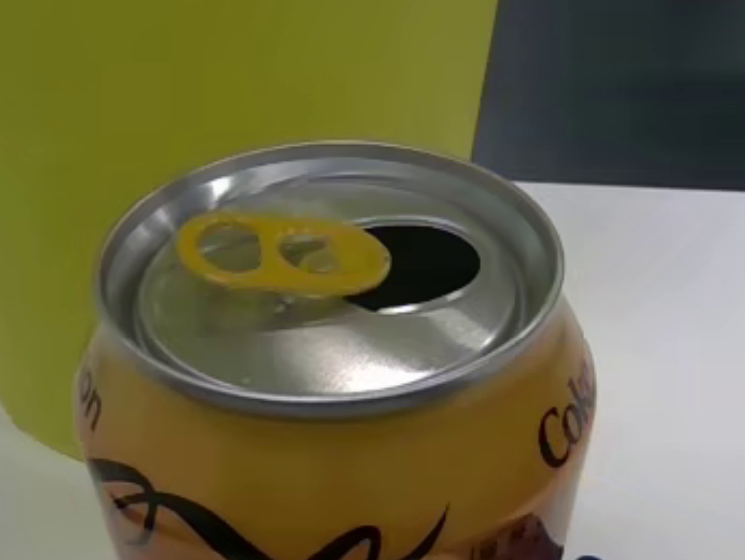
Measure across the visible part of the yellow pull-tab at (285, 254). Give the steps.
Real span ≈ 2.5 cm
Opposite edges: (177, 246), (389, 263)
Span in pixels = sqrt((389 - 177)^2 + (263 - 246)^2) = 213 px
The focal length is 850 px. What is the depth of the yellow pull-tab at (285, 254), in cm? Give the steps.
Distance = focal length * real span / span in pixels = 850 * 2.5 / 213 = 10.0 cm
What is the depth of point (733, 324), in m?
0.265
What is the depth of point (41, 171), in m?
0.176
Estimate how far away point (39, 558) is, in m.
0.220
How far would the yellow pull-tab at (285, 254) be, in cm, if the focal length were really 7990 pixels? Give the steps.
Distance = focal length * real span / span in pixels = 7990 * 2.5 / 213 = 93.8 cm
